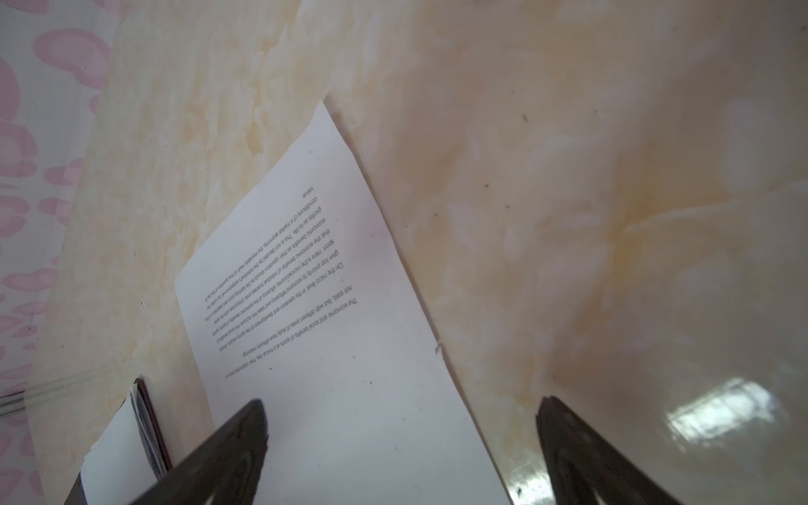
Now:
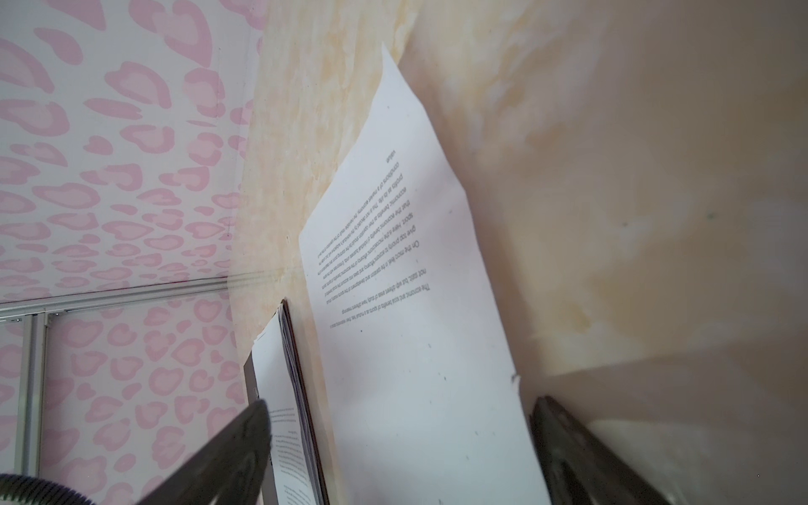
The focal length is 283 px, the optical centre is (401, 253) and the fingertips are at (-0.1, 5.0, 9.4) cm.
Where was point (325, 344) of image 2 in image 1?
[219, 398]
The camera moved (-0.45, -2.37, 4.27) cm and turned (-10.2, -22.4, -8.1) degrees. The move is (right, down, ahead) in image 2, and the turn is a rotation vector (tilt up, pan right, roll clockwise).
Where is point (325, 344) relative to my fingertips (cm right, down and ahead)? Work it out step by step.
Same point in image 1: (219, 398)
Lens distortion: small
With the camera's turn undone = (219, 398) rotated by (10.2, 22.4, 8.1) degrees = (344, 309)
Disparity in y = 309 - 344 = -35 px
Pixels from centre = 309 - 253 = 56 px
Depth = (focal length * move down - pixels from centre * move ahead) / disparity = (283 * (-2.37) - 56 * 4.27) / (-35) = (-670.71 - 239.12) / (-35) = -909.83 / (-35) = 26.0 cm
Right of the camera ~ -7.0 cm
Down from the camera ~ 7.8 cm
From the fingertips = (right, down, depth) - fingertips = (-7.0, 7.8, 26.0) - (-0.1, 5.0, 9.4) = (-6.9, 2.8, 16.6) cm
Is that point where the fingertips would close? no
